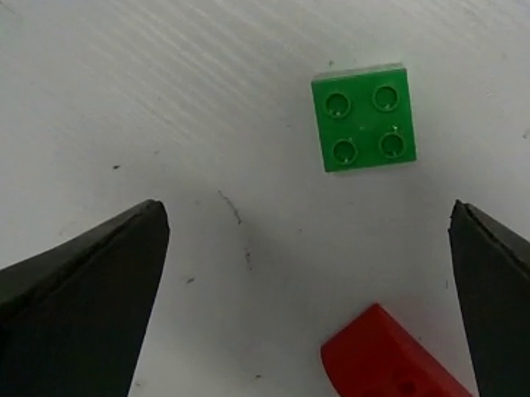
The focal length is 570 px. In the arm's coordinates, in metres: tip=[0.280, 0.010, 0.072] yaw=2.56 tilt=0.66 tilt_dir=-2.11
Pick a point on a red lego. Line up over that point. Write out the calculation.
Red lego: at (383, 374)
Going straight down, the gripper lands at: (319, 158)
Gap right in the image ≈ 0.025 m
Gap up in the image ≈ -0.080 m
Image right, in the arm's axes = (cos(yaw), sin(yaw)) = (cos(2.56), sin(2.56)) = (-0.836, 0.549)
Image up, in the arm's axes = (-sin(yaw), cos(yaw)) = (-0.549, -0.836)
Move = gap right · image right + gap up · image up = 0.025 · (-0.836, 0.549) + (-0.080) · (-0.549, -0.836) = (0.023, 0.081) m
Goal = tip + move = (0.280, 0.010) + (0.023, 0.081) = (0.303, 0.091) m
Distance to move = √(0.023² + 0.081²) = 0.084 m
Lined up before the move (within 0.02 m)? 0.084 ≥ 0.02, so no
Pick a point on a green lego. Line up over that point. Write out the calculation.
Green lego: at (361, 104)
Going straight down, the gripper lands at: (319, 158)
Gap right in the image ≈ 0.015 m
Gap up in the image ≈ 0.023 m
Image right, in the arm's axes = (cos(yaw), sin(yaw)) = (cos(2.56), sin(2.56)) = (-0.836, 0.549)
Image up, in the arm's axes = (-sin(yaw), cos(yaw)) = (-0.549, -0.836)
Move = gap right · image right + gap up · image up = 0.015 · (-0.836, 0.549) + 0.023 · (-0.549, -0.836) = (-0.025, -0.011) m
Goal = tip + move = (0.280, 0.010) + (-0.025, -0.011) = (0.255, -0.001) m
Distance to move = √((-0.025)² + (-0.011)²) = 0.027 m
Lined up before the move (within 0.02 m)? 0.027 ≥ 0.02, so no
